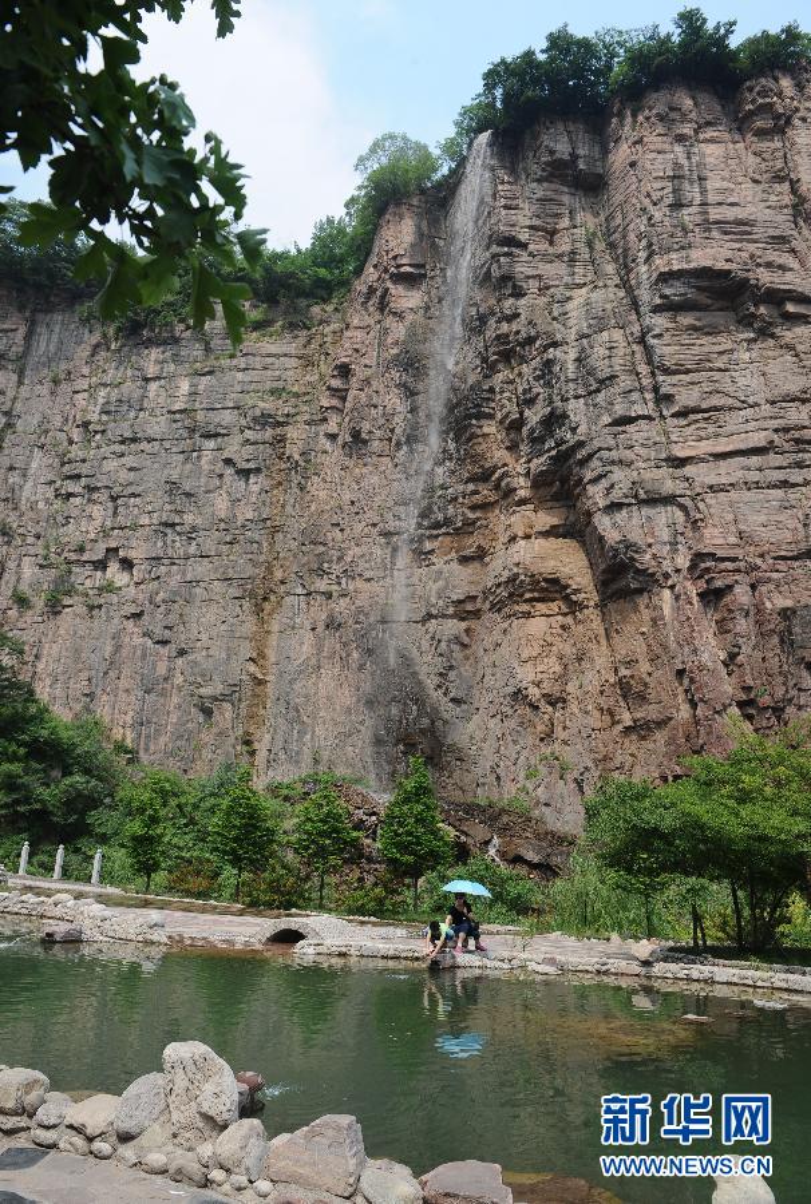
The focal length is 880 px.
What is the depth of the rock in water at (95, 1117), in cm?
553.5
